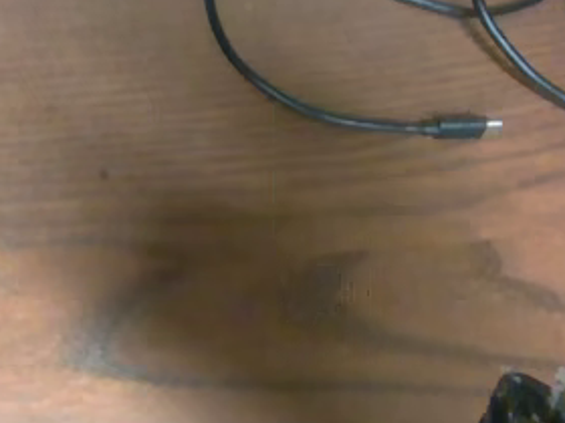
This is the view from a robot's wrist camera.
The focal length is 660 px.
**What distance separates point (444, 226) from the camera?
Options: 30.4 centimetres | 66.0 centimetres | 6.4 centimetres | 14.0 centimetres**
30.4 centimetres

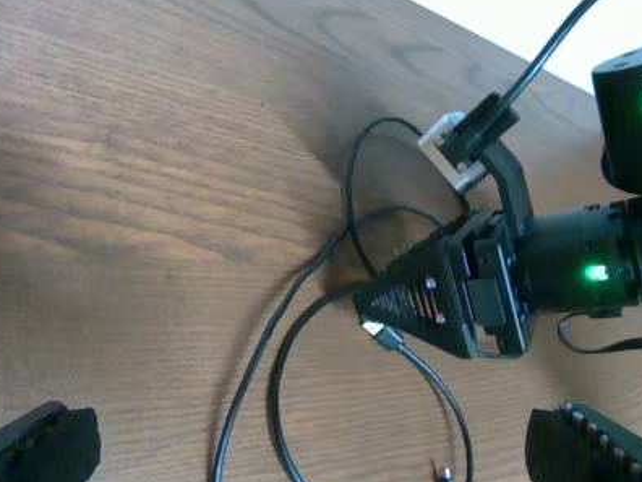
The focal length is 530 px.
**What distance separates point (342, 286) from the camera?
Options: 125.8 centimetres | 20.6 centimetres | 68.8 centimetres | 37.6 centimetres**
37.6 centimetres

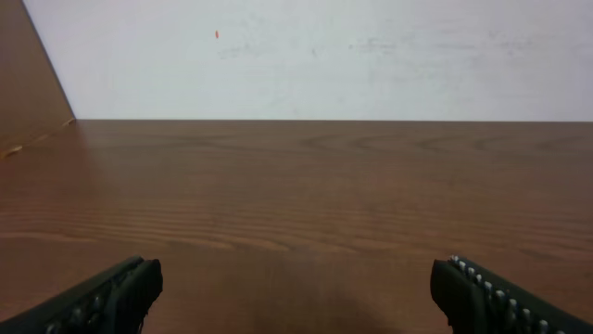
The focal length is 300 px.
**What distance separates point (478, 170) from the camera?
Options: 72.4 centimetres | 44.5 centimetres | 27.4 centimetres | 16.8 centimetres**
44.5 centimetres

